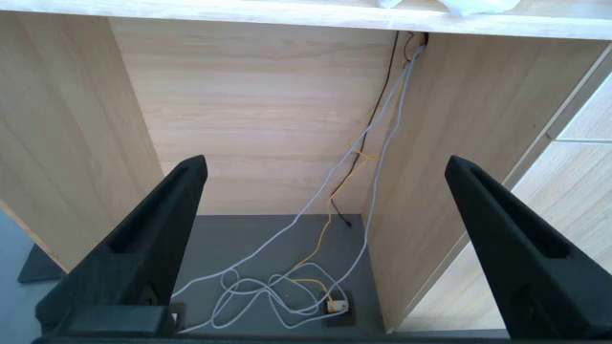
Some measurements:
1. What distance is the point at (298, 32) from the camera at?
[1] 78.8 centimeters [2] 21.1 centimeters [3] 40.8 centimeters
1
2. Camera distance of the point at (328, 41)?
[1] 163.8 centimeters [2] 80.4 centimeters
2
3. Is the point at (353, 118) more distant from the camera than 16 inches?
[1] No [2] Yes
2
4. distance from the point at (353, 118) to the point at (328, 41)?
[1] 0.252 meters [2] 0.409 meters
1
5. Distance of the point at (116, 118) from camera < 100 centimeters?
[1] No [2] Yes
2
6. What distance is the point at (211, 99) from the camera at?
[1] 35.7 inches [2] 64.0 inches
1
